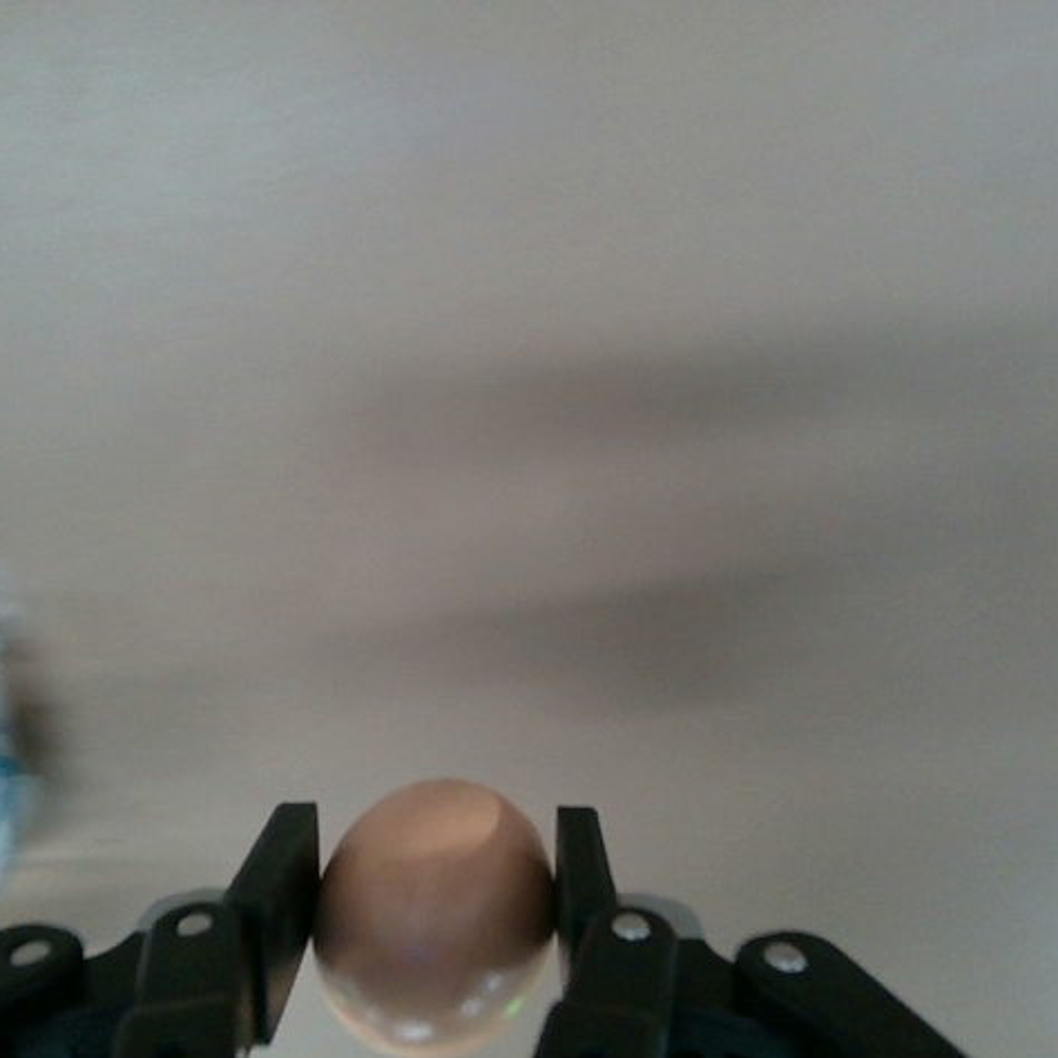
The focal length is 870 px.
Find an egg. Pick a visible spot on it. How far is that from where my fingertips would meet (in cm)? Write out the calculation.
Where the fingertips would meet: at (439, 853), depth ~ 16.4 cm
Egg: at (434, 911), depth ~ 13.1 cm
Forward = object depth - fingertip depth = 13.1 - 16.4 = -3.3 cm
Right of the fingertips ~ 0.1 cm
Down from the fingertips ~ -0.3 cm
Total distance = sqrt(forward**2 + right**2 + down**2) = sqrt((-3.3)**2 + 0.1**2 + (-0.3)**2) = 3.3 cm
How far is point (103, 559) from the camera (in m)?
0.296
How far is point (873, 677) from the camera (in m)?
0.333
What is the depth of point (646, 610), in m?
0.317
